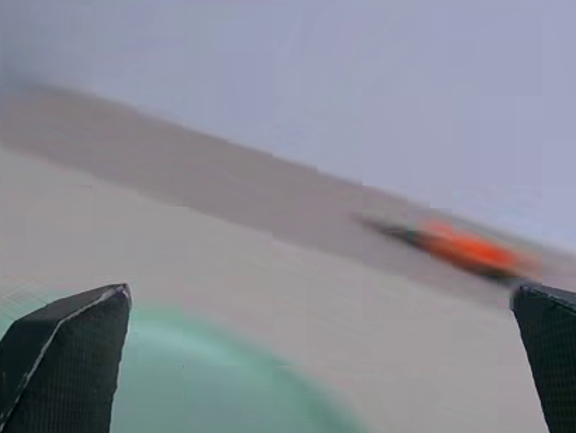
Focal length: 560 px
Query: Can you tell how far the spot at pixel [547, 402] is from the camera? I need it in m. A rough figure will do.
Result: It's roughly 0.09 m from the lens.
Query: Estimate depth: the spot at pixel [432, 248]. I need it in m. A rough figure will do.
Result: Depth: 0.53 m.
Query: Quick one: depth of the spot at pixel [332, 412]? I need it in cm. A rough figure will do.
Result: Around 26 cm.
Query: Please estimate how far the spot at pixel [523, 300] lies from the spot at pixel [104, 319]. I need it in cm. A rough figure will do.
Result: Somewhere around 7 cm.
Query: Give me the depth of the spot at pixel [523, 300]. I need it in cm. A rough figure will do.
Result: It's 10 cm away.
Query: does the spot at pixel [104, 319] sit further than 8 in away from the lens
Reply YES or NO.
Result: NO
